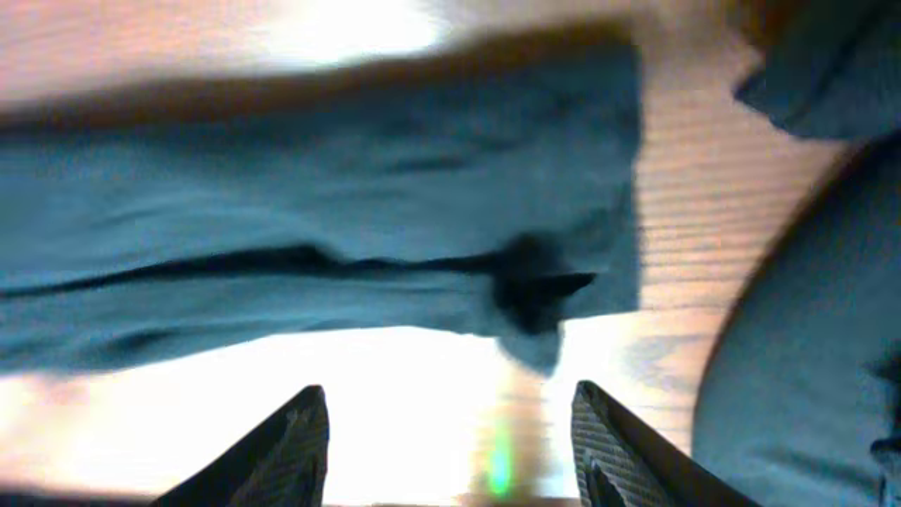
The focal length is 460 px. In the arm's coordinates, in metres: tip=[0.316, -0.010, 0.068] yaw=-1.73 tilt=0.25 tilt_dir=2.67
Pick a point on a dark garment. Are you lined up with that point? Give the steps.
Dark garment: pixel (420, 209)
Going straight down, the gripper lands at: (465, 213)
Error right in the picture ≈ -0.015 m
Error up in the picture ≈ 0.002 m
Picture right, in the arm's axes = (cos(yaw), sin(yaw)) = (cos(-1.73), sin(-1.73)) = (-0.159, -0.987)
Picture up, in the arm's axes = (-sin(yaw), cos(yaw)) = (0.987, -0.159)
Move = error right × picture right + error up × picture up = -0.015 × (-0.159, -0.987) + 0.002 × (0.987, -0.159) = (0.004, 0.014) m
Target = tip + move = (0.316, -0.010) + (0.004, 0.014) = (0.320, 0.004) m
Distance to move = √(0.004² + 0.014²) = 0.015 m
Lined up (within 0.02 m)? 0.015 < 0.02, so yes
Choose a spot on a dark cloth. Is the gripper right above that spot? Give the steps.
Dark cloth: pixel (798, 387)
Going straight down, the gripper lands at: (465, 213)
Error right in the picture ≈ 0.146 m
Error up in the picture ≈ -0.080 m
Picture right, in the arm's axes = (cos(yaw), sin(yaw)) = (cos(-1.73), sin(-1.73)) = (-0.159, -0.987)
Picture up, in the arm's axes = (-sin(yaw), cos(yaw)) = (0.987, -0.159)
Move = error right × picture right + error up × picture up = 0.146 × (-0.159, -0.987) + (-0.080) × (0.987, -0.159) = (-0.102, -0.131) m
Target = tip + move = (0.316, -0.010) + (-0.102, -0.131) = (0.214, -0.141) m
Distance to move = √((-0.102)² + (-0.131)²) = 0.166 m
Lined up (within 0.02 m)? 0.166 ≥ 0.02, so no
